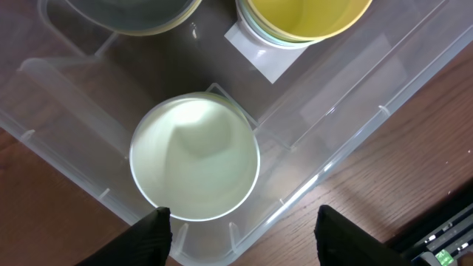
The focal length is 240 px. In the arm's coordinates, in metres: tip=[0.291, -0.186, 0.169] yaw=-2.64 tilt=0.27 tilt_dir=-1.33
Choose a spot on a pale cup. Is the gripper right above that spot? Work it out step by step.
Pale cup: at (194, 157)
Where the gripper would land: (229, 167)
Offset right in the image ≈ -0.024 m
Offset up in the image ≈ 0.005 m
Image right, in the arm's axes = (cos(yaw), sin(yaw)) = (cos(-2.64), sin(-2.64)) = (-0.877, -0.481)
Image up, in the arm's axes = (-sin(yaw), cos(yaw)) = (0.481, -0.877)
Move = offset right × image right + offset up × image up = -0.024 × (-0.877, -0.481) + 0.005 × (0.481, -0.877) = (0.023, 0.007) m
Target = tip + move = (0.291, -0.186) + (0.023, 0.007) = (0.314, -0.179) m
Distance to move = √(0.023² + 0.007²) = 0.024 m
Lined up (within 0.02 m)? 0.024 ≥ 0.02, so no
